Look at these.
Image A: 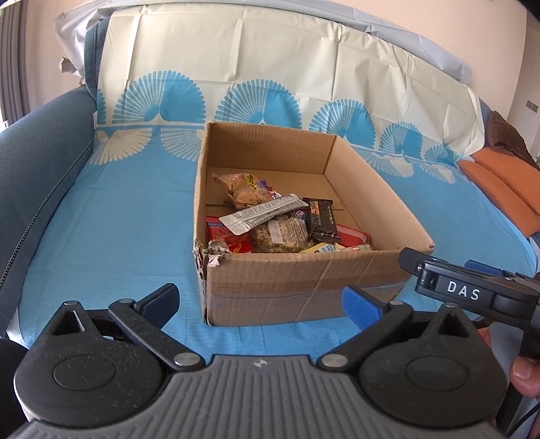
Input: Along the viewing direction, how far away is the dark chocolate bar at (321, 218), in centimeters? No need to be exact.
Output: It's about 40 centimetres away.
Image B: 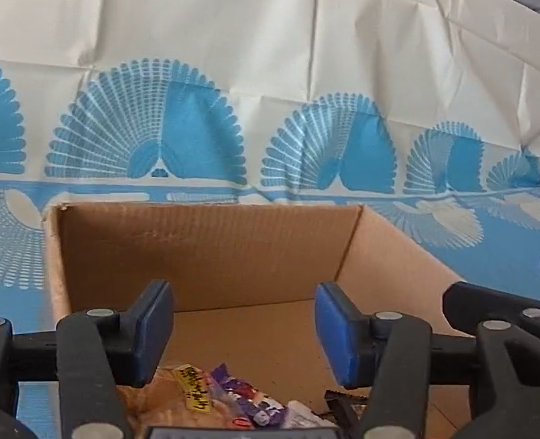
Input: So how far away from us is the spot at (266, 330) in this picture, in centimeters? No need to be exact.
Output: About 42 centimetres from the camera.
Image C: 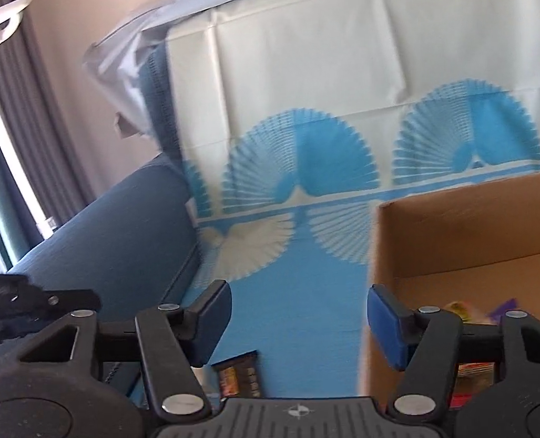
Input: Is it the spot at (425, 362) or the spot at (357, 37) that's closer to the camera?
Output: Should be the spot at (425, 362).
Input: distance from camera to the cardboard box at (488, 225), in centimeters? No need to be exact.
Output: The cardboard box at (488, 225) sits about 38 centimetres away.
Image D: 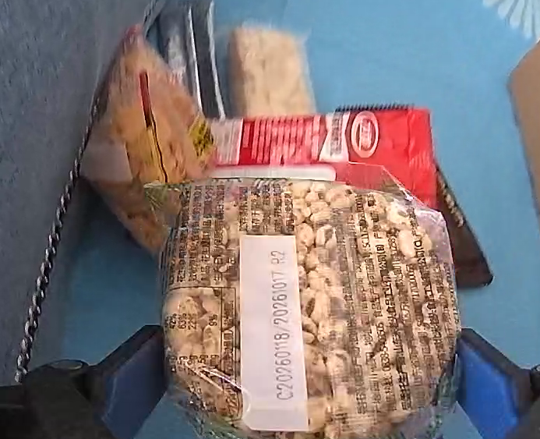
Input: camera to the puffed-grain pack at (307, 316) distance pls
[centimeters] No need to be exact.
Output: That's 13 centimetres.
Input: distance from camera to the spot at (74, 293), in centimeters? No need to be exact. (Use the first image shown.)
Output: Maybe 27 centimetres.
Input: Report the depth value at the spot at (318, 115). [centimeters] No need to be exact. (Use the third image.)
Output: I'd estimate 63 centimetres.
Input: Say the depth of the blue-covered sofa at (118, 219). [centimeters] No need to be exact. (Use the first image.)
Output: Close to 39 centimetres.
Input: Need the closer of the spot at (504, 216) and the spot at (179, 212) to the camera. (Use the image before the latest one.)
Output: The spot at (504, 216), it seems.
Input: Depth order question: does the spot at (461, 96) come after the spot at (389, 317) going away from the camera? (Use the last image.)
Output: yes
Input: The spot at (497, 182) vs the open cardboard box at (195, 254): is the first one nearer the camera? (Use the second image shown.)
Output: no
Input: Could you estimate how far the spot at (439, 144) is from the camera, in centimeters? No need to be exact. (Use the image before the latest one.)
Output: 59 centimetres, roughly.
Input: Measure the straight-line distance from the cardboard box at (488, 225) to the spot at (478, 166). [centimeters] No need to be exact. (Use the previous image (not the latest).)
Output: Looks like 24 centimetres.
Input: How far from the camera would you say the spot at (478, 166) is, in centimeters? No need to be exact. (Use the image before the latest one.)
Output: It's 57 centimetres away.
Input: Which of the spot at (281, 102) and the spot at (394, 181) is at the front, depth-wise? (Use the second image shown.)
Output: the spot at (281, 102)
